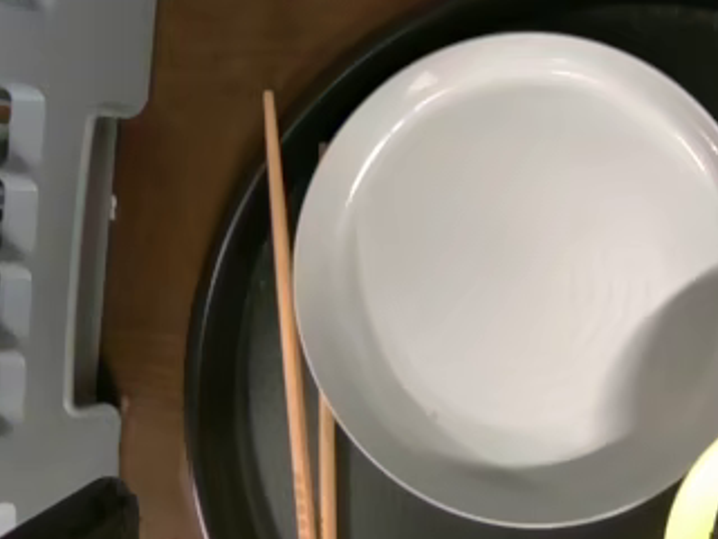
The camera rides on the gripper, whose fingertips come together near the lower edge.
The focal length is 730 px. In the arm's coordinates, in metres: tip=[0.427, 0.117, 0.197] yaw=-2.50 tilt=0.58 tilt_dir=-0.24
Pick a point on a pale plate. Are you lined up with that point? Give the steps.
Pale plate: at (532, 243)
Spot straight below the gripper: (622, 349)
Gap right in the image ≈ -0.035 m
Gap up in the image ≈ 0.041 m
Image right, in the arm's axes = (cos(yaw), sin(yaw)) = (cos(-2.50), sin(-2.50)) = (-0.801, -0.598)
Image up, in the arm's axes = (-sin(yaw), cos(yaw)) = (0.598, -0.801)
Move = gap right * image right + gap up * image up = -0.035 * (-0.801, -0.598) + 0.041 * (0.598, -0.801) = (0.053, -0.012) m
Target = tip + move = (0.427, 0.117) + (0.053, -0.012) = (0.480, 0.105) m
Length of the move = sqrt(0.053^2 + (-0.012)^2) = 0.054 m
Lined up (within 0.02 m)? 0.054 >= 0.02, so no
